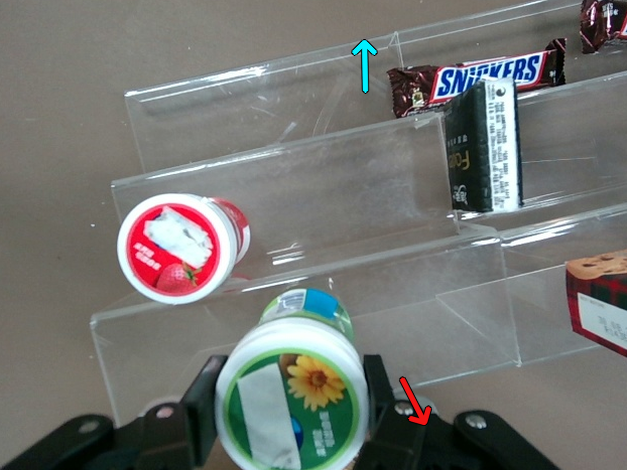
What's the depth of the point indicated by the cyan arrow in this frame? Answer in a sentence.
Relative to the camera, the point indicated by the cyan arrow sits at a depth of 34.7 cm.
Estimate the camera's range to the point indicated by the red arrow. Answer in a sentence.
As far as I can tell, the point indicated by the red arrow is 9.9 cm from the camera.
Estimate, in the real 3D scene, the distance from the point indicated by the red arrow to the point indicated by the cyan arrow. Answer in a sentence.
Between the point indicated by the red arrow and the point indicated by the cyan arrow, the distance is 33.3 cm.
